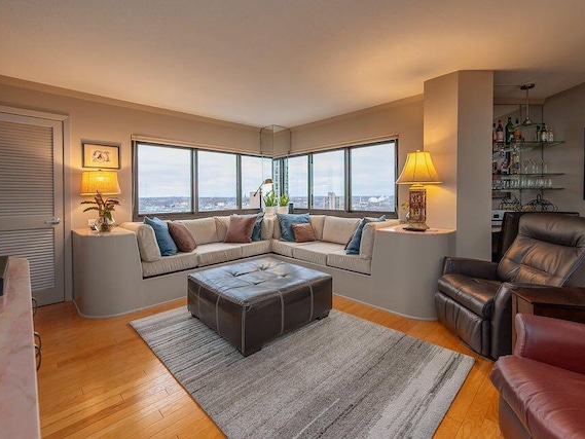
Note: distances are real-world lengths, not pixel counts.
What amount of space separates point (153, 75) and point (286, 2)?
5.84ft

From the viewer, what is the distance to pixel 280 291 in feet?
8.06

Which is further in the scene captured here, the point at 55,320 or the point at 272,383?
the point at 55,320

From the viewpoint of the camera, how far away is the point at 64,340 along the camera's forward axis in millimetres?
2623

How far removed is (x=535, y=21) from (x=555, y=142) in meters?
1.97

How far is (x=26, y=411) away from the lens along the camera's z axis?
0.50 m

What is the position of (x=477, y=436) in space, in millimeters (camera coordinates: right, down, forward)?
(943, 1104, 1489)

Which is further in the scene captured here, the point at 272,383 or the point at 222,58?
the point at 222,58

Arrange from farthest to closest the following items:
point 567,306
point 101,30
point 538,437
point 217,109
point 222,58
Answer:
point 217,109, point 222,58, point 101,30, point 567,306, point 538,437

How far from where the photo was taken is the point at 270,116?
15.2 feet

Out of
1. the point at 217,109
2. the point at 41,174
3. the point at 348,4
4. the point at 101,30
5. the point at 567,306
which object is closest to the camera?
the point at 567,306

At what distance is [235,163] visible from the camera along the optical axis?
17.1ft

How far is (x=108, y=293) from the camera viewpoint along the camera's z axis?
121 inches

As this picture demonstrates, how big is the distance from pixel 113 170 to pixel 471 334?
167 inches

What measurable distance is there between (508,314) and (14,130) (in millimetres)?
4787

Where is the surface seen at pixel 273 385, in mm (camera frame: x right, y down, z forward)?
(-115, 1059, 1933)

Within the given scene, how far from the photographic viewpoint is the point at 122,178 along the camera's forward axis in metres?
4.01

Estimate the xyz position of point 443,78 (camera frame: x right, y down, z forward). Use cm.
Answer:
(156, -145, 304)

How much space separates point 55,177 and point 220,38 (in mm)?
2551

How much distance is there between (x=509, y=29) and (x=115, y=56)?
318 cm

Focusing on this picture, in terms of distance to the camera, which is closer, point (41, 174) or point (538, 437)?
point (538, 437)

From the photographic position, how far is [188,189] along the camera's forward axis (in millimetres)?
4694

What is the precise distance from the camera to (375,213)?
170 inches
